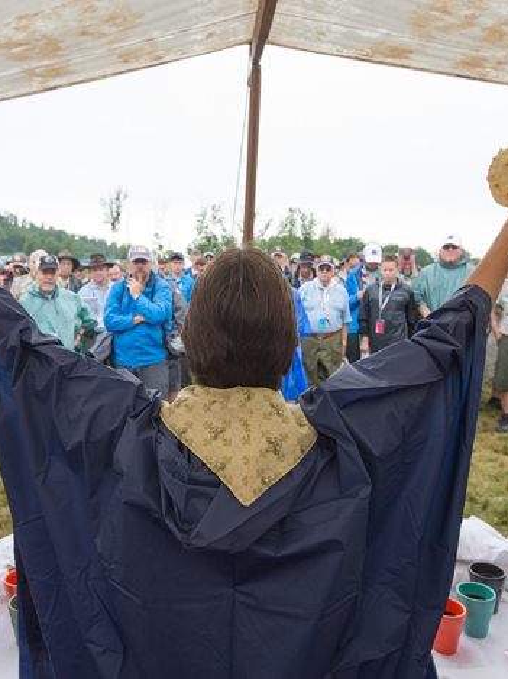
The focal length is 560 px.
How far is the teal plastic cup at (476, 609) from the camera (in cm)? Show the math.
Edge pixels: (473, 582), (482, 638)
True size ≈ 19.6 cm
Size in the image = √((482 − 473)² + (638 − 582)²) = 57 px
Depth = focal length × true size / size in the image = 560 × 19.6 / 57 = 192.6 cm
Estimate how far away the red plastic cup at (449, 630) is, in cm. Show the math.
Edge pixels: (458, 601), (443, 655)
True size ≈ 18.2 cm
Size in the image = √((458 − 443)² + (655 − 601)²) = 56 px
Depth = focal length × true size / size in the image = 560 × 18.2 / 56 = 182.0 cm
